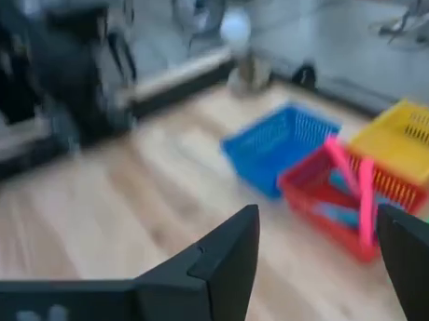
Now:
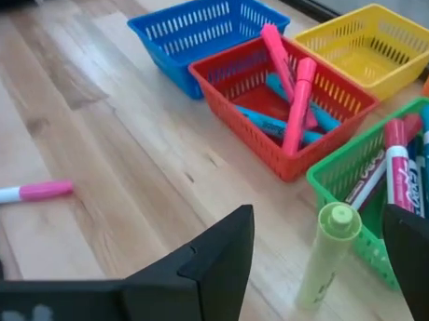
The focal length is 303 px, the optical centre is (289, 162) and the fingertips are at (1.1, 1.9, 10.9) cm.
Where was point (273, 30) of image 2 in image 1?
[334, 141]
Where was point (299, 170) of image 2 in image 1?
[375, 255]
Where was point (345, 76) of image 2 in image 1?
[400, 174]
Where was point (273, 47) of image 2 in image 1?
[337, 156]
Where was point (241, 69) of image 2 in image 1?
[311, 173]
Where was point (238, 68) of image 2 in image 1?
[309, 173]
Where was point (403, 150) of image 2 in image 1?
out of view
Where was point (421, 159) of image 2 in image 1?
out of view
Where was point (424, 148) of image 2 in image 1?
out of view
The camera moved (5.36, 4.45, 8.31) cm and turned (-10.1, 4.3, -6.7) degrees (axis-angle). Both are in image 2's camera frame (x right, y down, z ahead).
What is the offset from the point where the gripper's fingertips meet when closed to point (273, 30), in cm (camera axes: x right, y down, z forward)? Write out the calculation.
Match in image 1: (334, 141)
Lens distortion: small
Without the rotation = (334, 141) rotated by (10.1, -4.3, 6.7) degrees = (317, 91)
Parallax in y = 91 − 30 = 61 px
Pixels from centre = 91 − 162 = -71 px
Depth = (focal length × move down − pixels from centre × move ahead) / parallax = (303 × 4.45 − (-71) × 8.31) / 61 = (1348.35 − (-590.01)) / 61 = 1938.36 / 61 = 31.8 cm
Right of the camera ≈ -1.6 cm
Down from the camera ≈ -14.0 cm
From the fingertips = (right, down, depth) − fingertips = (-1.6, -14.0, 31.8) − (1.1, 1.9, 10.9) = (-2.7, -15.9, 20.9) cm
Between the fingers? no
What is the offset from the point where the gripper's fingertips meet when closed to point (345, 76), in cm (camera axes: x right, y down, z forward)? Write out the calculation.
Match in image 1: (400, 174)
Lens distortion: small
Without the rotation = (400, 174) rotated by (10.1, -4.3, 6.7) degrees = (376, 132)
Parallax in y = 132 − 76 = 56 px
Pixels from centre = 132 − 162 = -30 px
Depth = (focal length × move down − pixels from centre × move ahead) / parallax = (303 × 4.45 − (-30) × 8.31) / 56 = (1348.35 − (-249.3)) / 56 = 1597.65 / 56 = 28.5 cm
Right of the camera = (x − centre x) × depth / focal length = (345 − 289) × 28.5 / 303 = 5.3 cm
Down from the camera = (y − centre y) × depth / focal length = (76 − 162) × 28.5 / 303 = -8.1 cm
From the fingertips = (right, down, depth) − fingertips = (5.3, -8.1, 28.5) − (1.1, 1.9, 10.9) = (4.2, -10.0, 17.6) cm
Between the fingers? no
